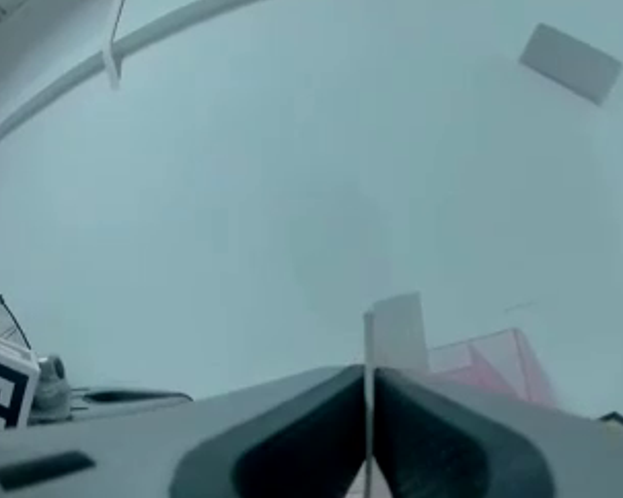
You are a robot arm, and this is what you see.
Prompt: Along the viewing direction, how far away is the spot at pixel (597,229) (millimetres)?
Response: approx. 474 mm

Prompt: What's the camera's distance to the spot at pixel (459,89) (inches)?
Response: approx. 23.5 in

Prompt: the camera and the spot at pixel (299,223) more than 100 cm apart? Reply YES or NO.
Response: NO

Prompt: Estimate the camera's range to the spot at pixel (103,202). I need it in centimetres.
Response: approx. 85.8 cm

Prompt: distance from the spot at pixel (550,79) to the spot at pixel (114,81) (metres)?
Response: approx. 1.312 m

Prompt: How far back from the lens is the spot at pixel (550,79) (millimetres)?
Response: approx. 529 mm

